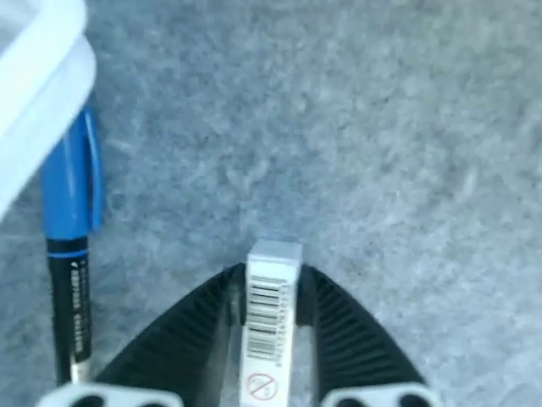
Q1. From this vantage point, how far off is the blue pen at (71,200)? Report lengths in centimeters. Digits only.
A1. 11

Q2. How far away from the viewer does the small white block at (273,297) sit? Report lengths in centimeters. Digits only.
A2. 11

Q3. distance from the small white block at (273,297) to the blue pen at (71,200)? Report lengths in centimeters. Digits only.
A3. 6

